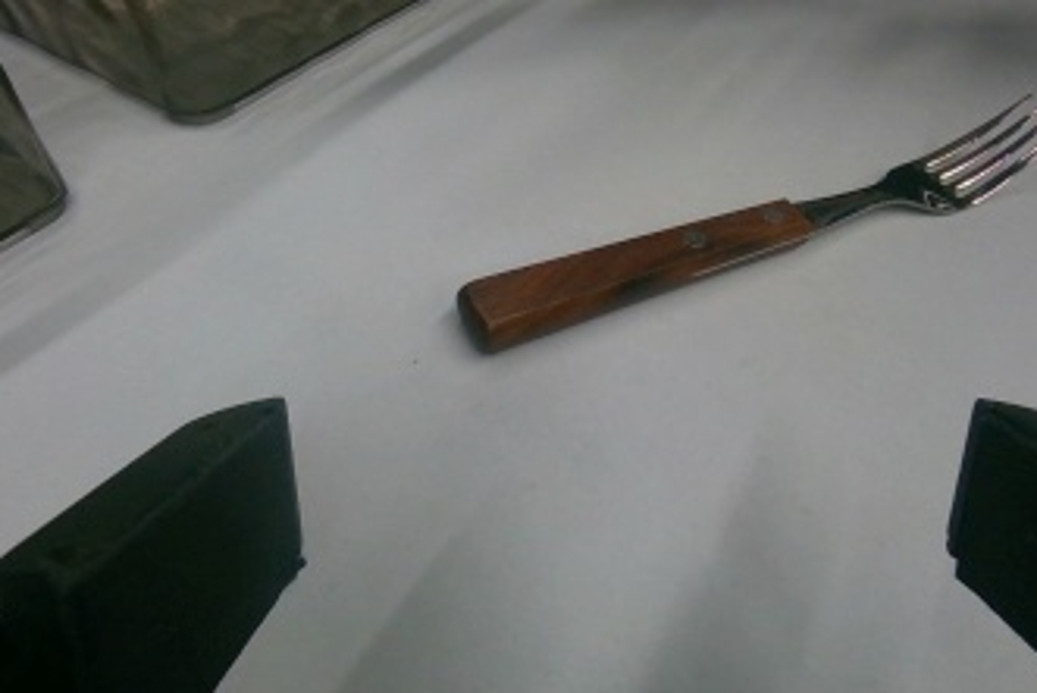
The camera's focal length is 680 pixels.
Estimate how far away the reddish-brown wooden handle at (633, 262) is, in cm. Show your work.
Actual size ~ 1.4 cm
Edges: (627, 243), (645, 297)
Apparent size = sqrt((645 - 627)**2 + (297 - 243)**2) = 57 px
Distance = focal length * actual size / apparent size = 680 * 1.4 / 57 = 16.7 cm
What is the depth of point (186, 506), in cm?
6.7
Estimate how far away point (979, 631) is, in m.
0.130
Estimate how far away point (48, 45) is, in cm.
20.0
